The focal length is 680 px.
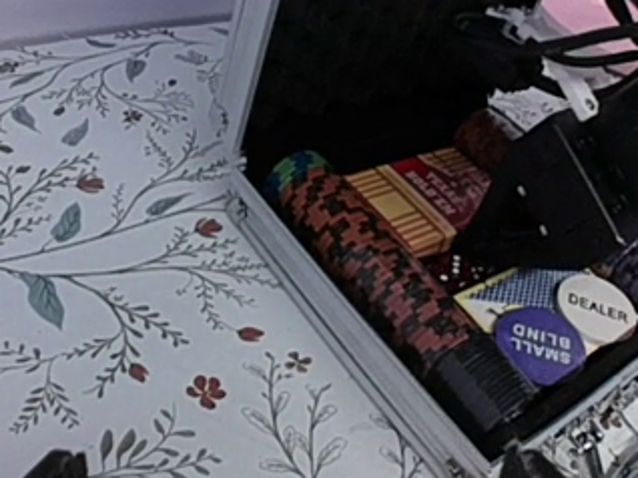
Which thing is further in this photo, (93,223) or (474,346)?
(93,223)

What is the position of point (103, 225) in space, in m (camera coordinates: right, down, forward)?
(-0.114, -0.005, 0.351)

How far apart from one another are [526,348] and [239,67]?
190 millimetres

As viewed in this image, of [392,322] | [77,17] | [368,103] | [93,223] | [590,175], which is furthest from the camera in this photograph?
[77,17]

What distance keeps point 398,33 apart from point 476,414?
0.702 feet

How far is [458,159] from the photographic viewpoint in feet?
1.359

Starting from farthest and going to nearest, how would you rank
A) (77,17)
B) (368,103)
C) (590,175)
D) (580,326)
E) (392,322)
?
(77,17) → (368,103) → (580,326) → (392,322) → (590,175)

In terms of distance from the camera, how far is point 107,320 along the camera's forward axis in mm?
309

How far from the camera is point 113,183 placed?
37.7 centimetres

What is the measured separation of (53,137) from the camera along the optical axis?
1.306 feet

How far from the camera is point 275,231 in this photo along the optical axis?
333 millimetres

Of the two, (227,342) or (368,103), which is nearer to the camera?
(227,342)

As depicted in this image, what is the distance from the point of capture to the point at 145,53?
49.0 centimetres

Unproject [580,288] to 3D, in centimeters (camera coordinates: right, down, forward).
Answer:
(13.6, 2.8, 34.1)

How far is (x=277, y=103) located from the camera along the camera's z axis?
0.352 metres

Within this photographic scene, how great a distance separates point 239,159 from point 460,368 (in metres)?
0.161

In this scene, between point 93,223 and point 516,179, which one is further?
point 93,223

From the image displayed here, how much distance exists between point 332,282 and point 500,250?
9.2 cm

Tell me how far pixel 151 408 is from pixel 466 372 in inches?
5.19

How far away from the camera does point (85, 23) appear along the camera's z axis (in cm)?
52.3

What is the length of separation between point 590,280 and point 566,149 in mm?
104

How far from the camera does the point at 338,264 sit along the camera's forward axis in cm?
31.9

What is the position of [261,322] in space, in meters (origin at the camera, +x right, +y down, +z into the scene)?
(-0.027, 0.040, 0.328)
